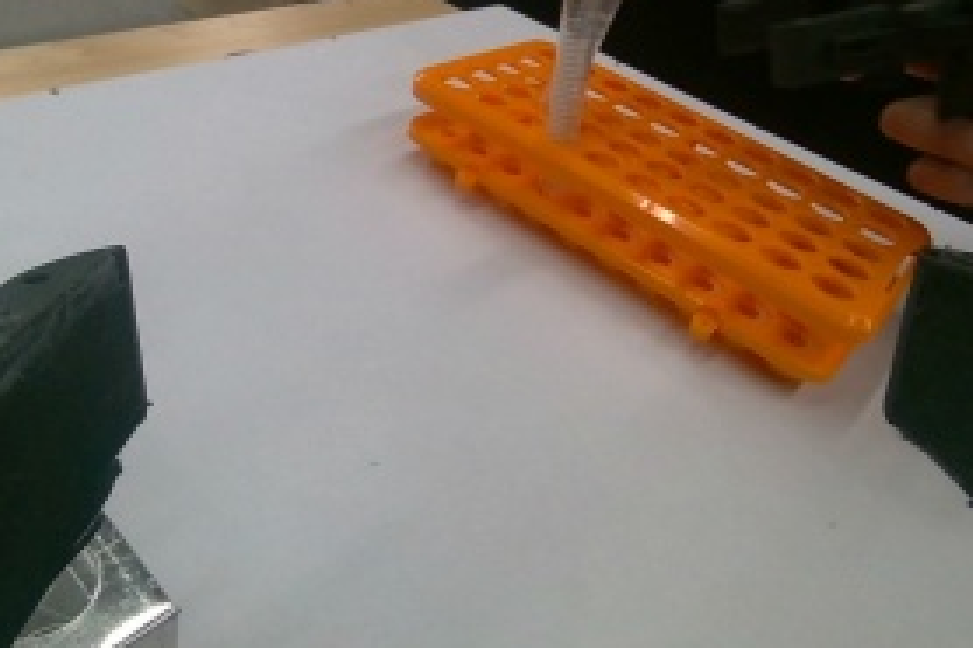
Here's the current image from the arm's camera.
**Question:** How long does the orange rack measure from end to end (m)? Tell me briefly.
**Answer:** 0.239 metres end to end.

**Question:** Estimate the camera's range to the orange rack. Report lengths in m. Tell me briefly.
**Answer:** Roughly 0.333 metres.

